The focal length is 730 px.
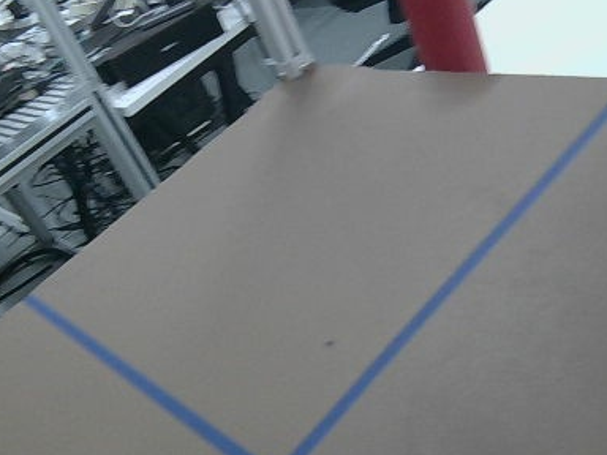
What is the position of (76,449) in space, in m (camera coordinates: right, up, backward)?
(-0.153, -0.150, -0.489)

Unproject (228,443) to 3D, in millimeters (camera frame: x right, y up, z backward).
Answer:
(-46, -132, -445)

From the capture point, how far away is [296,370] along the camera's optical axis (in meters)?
0.471

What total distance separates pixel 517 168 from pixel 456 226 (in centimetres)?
7.0

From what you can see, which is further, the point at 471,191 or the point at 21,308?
the point at 21,308

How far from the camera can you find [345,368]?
1.498 ft

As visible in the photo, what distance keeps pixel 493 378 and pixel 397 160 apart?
0.247m

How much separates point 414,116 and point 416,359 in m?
0.280

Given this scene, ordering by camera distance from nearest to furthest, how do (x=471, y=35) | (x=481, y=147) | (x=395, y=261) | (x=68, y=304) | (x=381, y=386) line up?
(x=381, y=386) → (x=395, y=261) → (x=481, y=147) → (x=68, y=304) → (x=471, y=35)

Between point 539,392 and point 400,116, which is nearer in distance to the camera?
point 539,392

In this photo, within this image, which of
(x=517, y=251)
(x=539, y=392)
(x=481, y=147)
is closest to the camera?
(x=539, y=392)

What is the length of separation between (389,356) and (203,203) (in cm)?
28.7

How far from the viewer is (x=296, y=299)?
52.4 centimetres

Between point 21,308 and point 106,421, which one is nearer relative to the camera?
point 106,421

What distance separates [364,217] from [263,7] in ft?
1.064

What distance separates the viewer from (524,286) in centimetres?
45.5

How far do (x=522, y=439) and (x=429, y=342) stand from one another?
0.292 feet

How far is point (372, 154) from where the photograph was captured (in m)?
0.634

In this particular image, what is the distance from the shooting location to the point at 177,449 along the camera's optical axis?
1.494 ft

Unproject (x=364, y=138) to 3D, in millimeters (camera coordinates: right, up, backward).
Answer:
(54, 80, -660)

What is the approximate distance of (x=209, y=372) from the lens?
0.499 metres

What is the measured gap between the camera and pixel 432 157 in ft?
1.964

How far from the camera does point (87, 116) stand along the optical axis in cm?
124.1
